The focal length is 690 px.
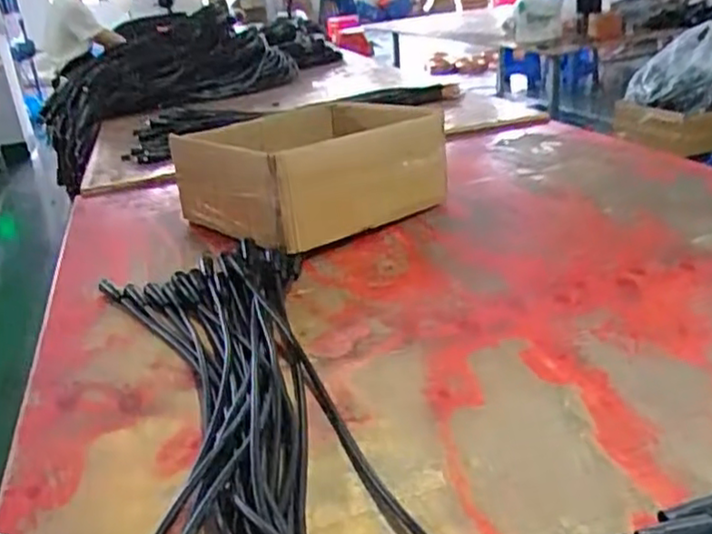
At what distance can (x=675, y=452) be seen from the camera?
2.107 ft

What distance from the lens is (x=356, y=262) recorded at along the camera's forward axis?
1126mm

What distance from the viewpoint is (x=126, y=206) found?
5.123ft

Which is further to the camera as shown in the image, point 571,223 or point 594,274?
point 571,223

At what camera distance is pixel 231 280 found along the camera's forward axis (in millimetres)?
1031

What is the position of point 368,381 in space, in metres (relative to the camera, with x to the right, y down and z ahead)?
(0.014, 0.132, 0.788)

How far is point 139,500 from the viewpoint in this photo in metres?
0.638

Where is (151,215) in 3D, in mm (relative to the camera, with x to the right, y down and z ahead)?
(-439, -110, 1459)

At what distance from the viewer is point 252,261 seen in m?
1.073

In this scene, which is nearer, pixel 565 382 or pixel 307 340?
pixel 565 382

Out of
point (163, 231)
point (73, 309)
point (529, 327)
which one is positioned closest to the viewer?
point (529, 327)

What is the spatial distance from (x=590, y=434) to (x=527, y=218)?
695 millimetres

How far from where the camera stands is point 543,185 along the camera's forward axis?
1445mm

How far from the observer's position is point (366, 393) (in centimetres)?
76.6

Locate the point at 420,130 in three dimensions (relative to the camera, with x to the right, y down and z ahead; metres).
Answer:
(0.121, -0.255, 1.283)

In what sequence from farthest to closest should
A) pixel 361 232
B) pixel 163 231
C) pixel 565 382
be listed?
pixel 163 231 → pixel 361 232 → pixel 565 382

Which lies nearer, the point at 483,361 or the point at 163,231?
the point at 483,361

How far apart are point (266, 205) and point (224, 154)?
121mm

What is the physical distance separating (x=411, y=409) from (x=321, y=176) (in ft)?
1.787

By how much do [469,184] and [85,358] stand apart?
894 mm

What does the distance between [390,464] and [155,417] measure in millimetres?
278

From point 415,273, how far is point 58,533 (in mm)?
626

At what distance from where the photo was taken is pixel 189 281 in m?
1.036
